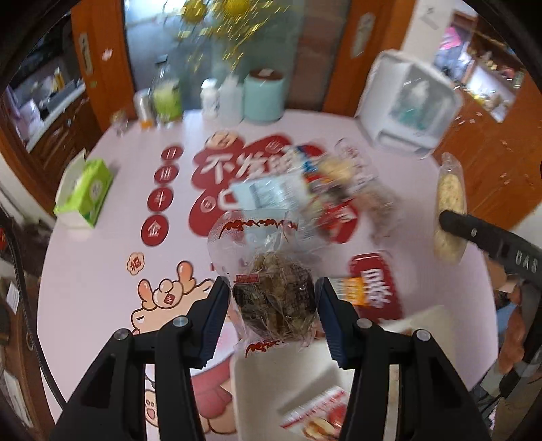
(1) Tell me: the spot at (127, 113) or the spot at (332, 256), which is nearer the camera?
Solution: the spot at (332, 256)
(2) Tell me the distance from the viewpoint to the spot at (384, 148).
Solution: 510 millimeters
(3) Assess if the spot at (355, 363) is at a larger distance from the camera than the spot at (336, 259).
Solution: nope
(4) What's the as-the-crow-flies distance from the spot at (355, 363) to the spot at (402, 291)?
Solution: 335 millimeters
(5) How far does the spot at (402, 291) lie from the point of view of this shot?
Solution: 313 millimeters
